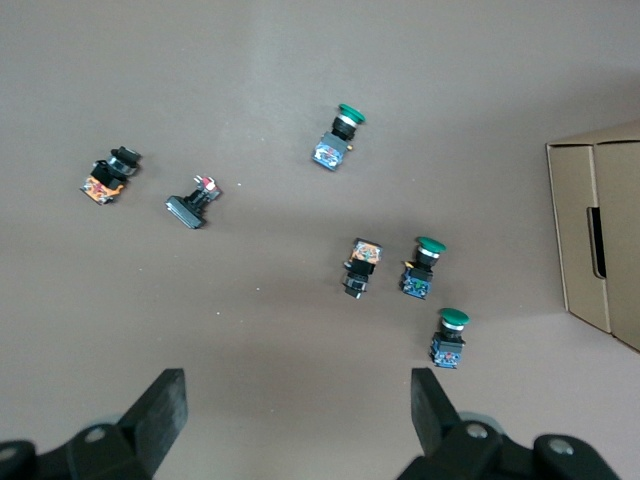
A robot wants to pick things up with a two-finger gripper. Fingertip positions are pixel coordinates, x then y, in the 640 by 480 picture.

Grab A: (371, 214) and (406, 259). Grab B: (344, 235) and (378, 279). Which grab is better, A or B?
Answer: B

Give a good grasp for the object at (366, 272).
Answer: [[338, 259], [377, 273]]

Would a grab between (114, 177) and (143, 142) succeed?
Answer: No

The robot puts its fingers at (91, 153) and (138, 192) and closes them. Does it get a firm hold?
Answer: Yes

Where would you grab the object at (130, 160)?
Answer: [[95, 158], [133, 188]]

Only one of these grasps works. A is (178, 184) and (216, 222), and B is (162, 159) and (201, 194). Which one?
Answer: A

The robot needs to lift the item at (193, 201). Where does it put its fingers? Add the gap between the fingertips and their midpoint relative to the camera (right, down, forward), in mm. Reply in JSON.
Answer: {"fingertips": [[190, 170], [211, 231]], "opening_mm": 83, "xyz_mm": [-160, -53, 510]}

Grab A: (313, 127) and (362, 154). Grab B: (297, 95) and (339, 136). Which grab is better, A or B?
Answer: A

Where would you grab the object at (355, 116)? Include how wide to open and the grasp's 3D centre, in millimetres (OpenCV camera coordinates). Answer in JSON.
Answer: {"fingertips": [[319, 127], [358, 151]], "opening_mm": 58, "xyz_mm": [21, -132, 500]}

